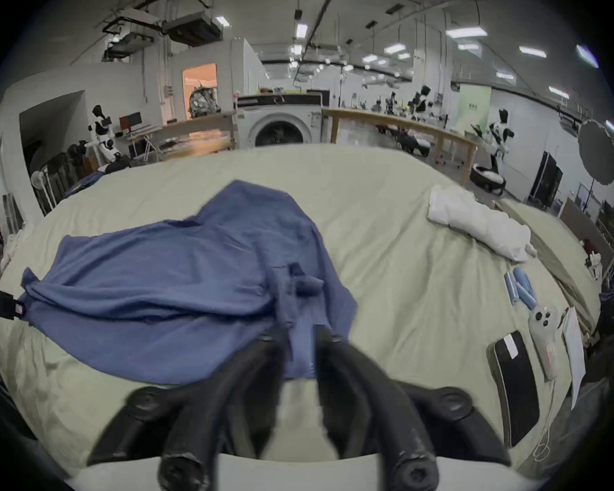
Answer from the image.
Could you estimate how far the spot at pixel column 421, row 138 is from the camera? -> 330.8 cm
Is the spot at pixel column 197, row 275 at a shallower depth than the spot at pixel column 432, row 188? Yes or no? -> yes
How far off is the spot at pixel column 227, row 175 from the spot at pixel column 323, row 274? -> 44.4 cm
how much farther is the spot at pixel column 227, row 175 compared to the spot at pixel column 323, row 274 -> 28.1 cm
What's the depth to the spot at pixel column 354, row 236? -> 31.0 cm
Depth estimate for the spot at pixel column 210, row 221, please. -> 30.3 cm
